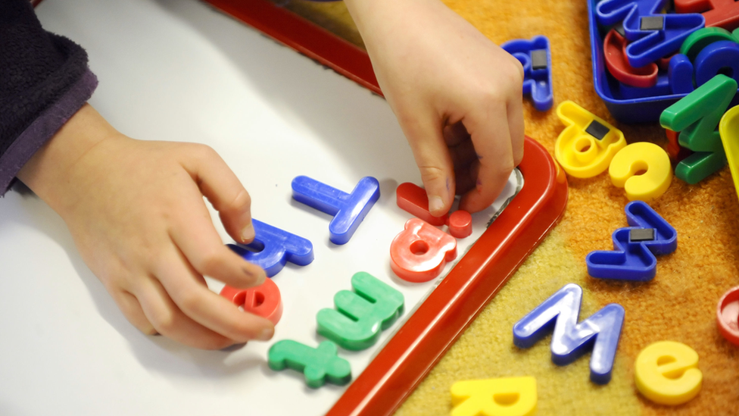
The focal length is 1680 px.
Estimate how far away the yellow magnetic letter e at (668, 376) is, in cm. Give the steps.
Opposite edges: (634, 373), (702, 373)
True span ~ 2.6 cm
Apparent span = 702 - 634 = 68 px
Depth = focal length * true span / apparent span = 1680 * 2.6 / 68 = 64.2 cm
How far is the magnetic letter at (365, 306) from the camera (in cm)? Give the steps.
Opposite edges: (387, 284), (333, 341)
True span ~ 3.2 cm
Apparent span = sqrt((387 - 333)**2 + (341 - 284)**2) = 79 px
Depth = focal length * true span / apparent span = 1680 * 3.2 / 79 = 68.1 cm
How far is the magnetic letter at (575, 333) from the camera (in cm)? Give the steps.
Opposite edges: (513, 325), (611, 370)
True span ~ 4.3 cm
Apparent span = sqrt((611 - 513)**2 + (370 - 325)**2) = 108 px
Depth = focal length * true span / apparent span = 1680 * 4.3 / 108 = 66.9 cm
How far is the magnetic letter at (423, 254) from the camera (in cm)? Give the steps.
Opposite edges: (389, 250), (456, 250)
True span ~ 2.7 cm
Apparent span = 456 - 389 = 67 px
Depth = focal length * true span / apparent span = 1680 * 2.7 / 67 = 67.7 cm
